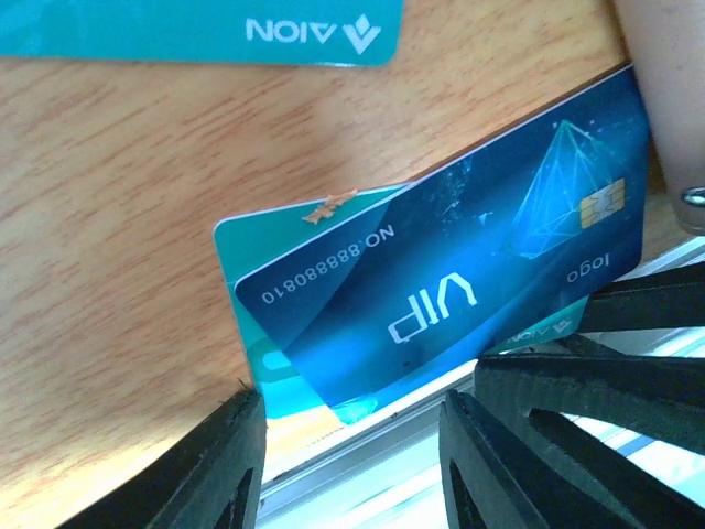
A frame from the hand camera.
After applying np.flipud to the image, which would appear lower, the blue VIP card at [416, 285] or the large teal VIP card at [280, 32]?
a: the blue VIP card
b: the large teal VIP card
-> b
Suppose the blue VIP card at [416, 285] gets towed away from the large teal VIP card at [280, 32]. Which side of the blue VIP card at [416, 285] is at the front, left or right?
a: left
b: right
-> b
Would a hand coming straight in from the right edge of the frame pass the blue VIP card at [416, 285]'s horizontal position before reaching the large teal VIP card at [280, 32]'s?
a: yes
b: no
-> a
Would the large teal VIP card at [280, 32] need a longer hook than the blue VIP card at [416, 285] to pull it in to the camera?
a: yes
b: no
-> b
